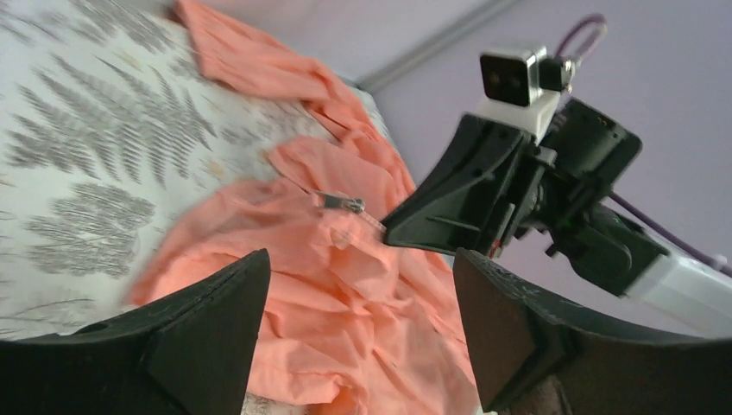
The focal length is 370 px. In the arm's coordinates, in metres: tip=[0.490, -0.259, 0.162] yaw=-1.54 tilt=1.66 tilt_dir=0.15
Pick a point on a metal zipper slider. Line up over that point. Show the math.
Metal zipper slider: pixel (334, 202)
Where the gripper would land: (148, 357)
Error right in the picture ≈ 0.018 m
Error up in the picture ≈ 0.075 m
Picture right, in the arm's axes = (cos(yaw), sin(yaw)) = (cos(-1.54), sin(-1.54)) = (0.031, -1.000)
Picture up, in the arm's axes = (-sin(yaw), cos(yaw)) = (1.000, 0.031)
Move = error right × picture right + error up × picture up = 0.018 × (0.031, -1.000) + 0.075 × (1.000, 0.031) = (0.076, -0.016) m
Target = tip + move = (0.490, -0.259) + (0.076, -0.016) = (0.566, -0.275) m
Distance to move = √(0.076² + (-0.016)²) = 0.078 m
Lined up before moving (within 0.02 m)? 0.078 ≥ 0.02, so no
